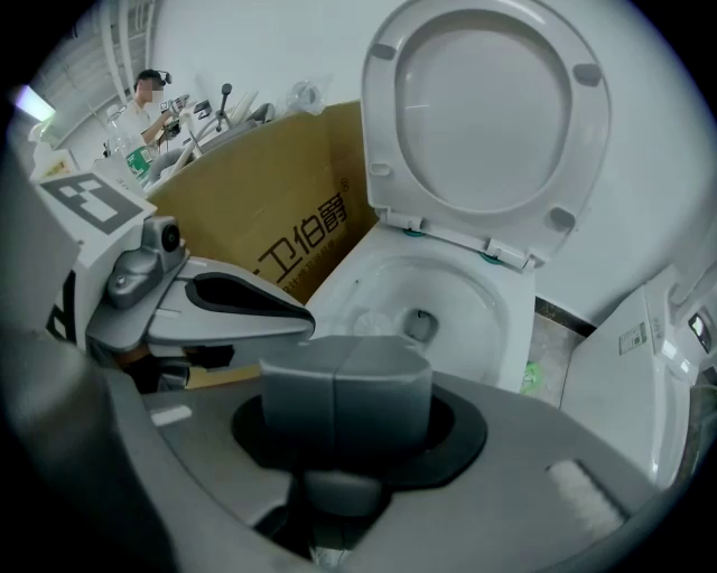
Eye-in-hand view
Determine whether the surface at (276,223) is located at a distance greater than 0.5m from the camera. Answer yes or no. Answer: no
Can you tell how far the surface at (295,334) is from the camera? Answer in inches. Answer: It's 4.2in away.
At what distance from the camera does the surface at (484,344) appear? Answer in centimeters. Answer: Approximately 27.0cm.
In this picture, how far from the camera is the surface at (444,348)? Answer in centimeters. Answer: It's about 35.7cm away.
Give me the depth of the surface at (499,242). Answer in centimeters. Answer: I'd estimate 23.9cm.
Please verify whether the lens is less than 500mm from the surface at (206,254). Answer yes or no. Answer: yes
